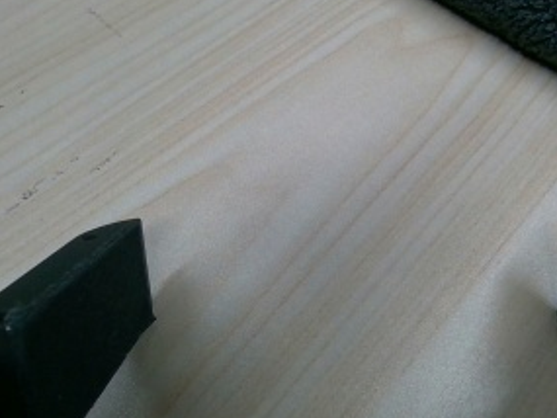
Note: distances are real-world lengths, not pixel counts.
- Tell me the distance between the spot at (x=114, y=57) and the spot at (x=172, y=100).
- From the spot at (x=114, y=57) to the spot at (x=172, y=100) it is 2.7 cm.
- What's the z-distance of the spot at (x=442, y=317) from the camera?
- The depth of the spot at (x=442, y=317) is 9.5 cm.
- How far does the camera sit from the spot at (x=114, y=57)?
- The camera's distance to the spot at (x=114, y=57) comes out to 13.8 cm.
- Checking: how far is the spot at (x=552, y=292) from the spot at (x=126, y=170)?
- In the real scene, the spot at (x=552, y=292) and the spot at (x=126, y=170) are separated by 11.3 cm, point to point.
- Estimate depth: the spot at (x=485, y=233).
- From the lens, the spot at (x=485, y=233) is about 10.2 cm away.
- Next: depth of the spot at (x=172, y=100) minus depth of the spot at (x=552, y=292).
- Behind the spot at (x=552, y=292), at a greater camera distance, sits the spot at (x=172, y=100), by 3.4 cm.
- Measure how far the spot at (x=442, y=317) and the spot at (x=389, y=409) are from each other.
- Going straight from the spot at (x=442, y=317) to the spot at (x=389, y=409) covers 2.4 cm.
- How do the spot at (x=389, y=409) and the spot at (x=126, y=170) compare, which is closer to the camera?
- Checking the spot at (x=389, y=409) against the spot at (x=126, y=170), the one with less depth is the spot at (x=389, y=409).
